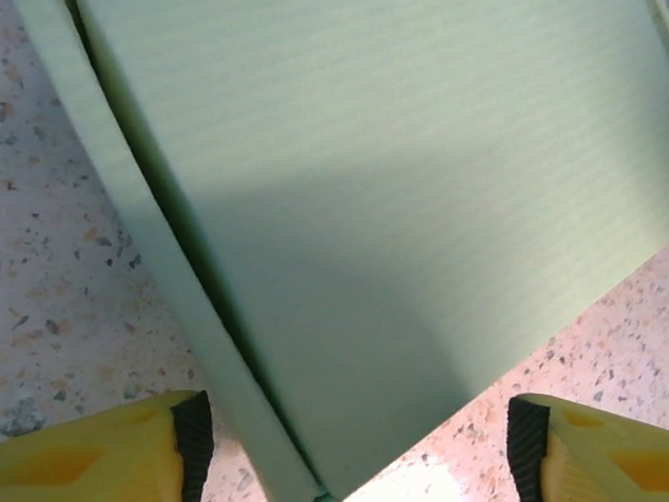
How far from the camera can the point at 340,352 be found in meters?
0.089

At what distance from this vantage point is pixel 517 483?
89mm

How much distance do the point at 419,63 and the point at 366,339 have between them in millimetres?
57

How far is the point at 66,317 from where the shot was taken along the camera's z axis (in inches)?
4.39

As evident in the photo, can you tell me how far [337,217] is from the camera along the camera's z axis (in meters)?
0.092

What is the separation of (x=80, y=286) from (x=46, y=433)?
0.046 meters

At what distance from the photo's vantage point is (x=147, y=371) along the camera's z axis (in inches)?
4.60

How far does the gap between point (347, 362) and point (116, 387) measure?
0.058m

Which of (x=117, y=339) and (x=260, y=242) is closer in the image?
(x=260, y=242)

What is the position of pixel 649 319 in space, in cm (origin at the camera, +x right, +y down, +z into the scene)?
(11.9, 2.6, 18.3)

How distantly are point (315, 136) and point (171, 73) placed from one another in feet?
0.088

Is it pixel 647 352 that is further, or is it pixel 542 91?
pixel 647 352

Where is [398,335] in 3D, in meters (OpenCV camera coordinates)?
(0.012, 0.016, 0.094)

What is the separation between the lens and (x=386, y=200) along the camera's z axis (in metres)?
0.096

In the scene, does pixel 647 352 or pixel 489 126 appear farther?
pixel 647 352

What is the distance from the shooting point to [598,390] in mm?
170

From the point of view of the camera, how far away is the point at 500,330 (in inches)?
4.04

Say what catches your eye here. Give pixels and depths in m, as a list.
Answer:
- paper box (376, 173): 0.095 m
